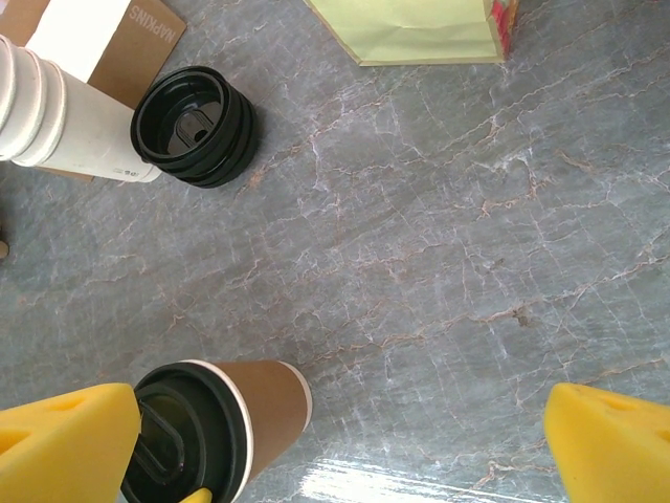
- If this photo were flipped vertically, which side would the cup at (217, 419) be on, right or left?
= left
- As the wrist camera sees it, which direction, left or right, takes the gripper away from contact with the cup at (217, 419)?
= right
